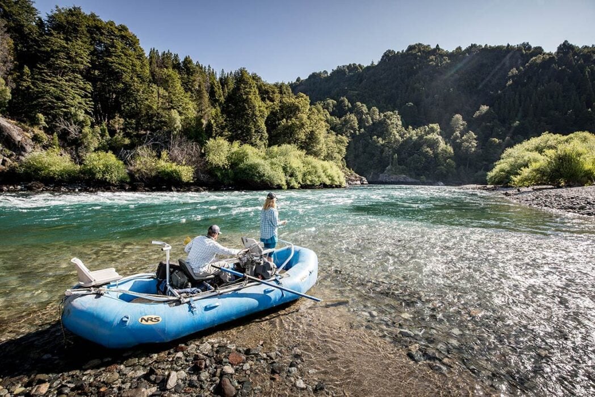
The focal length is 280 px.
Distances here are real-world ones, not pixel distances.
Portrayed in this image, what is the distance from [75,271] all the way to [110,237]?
398 cm

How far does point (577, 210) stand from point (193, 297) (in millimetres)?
23210

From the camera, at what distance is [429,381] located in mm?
3871

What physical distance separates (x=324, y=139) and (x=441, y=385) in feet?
199

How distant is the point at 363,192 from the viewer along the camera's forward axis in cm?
3869

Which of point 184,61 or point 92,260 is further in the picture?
point 184,61

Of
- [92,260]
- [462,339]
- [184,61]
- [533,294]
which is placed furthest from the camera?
[184,61]

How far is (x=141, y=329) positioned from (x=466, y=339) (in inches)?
212

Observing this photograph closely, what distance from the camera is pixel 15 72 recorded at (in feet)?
119

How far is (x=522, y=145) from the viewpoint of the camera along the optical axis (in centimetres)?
5222

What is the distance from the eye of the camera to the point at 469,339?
4.86m

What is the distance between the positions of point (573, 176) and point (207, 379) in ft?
130

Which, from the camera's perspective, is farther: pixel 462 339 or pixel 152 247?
pixel 152 247

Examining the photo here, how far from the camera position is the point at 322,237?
476 inches

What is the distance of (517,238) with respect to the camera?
1163 centimetres

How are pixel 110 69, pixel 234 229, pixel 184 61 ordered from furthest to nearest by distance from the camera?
pixel 184 61
pixel 110 69
pixel 234 229

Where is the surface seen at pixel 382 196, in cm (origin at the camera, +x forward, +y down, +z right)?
(3188, -19, 973)

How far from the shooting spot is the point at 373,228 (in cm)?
1394

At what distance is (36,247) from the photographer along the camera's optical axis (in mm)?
9906

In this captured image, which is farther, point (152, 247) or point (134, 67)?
point (134, 67)

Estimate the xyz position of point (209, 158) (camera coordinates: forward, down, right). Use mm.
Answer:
(36656, -5281, -11566)

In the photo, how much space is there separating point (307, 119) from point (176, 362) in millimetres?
55845

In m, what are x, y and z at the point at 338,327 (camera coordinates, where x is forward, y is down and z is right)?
(5.20, 2.41, 0.75)
